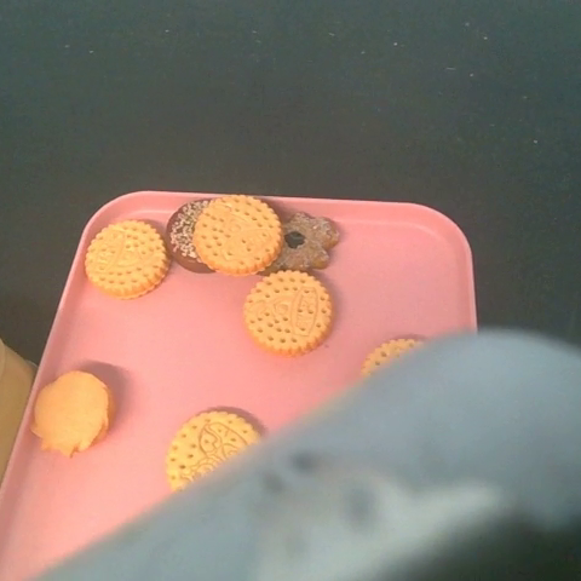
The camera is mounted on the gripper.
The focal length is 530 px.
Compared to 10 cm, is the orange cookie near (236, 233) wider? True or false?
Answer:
false
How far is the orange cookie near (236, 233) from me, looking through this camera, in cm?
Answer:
27.9 cm
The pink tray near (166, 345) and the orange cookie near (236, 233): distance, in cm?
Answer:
7.1 cm
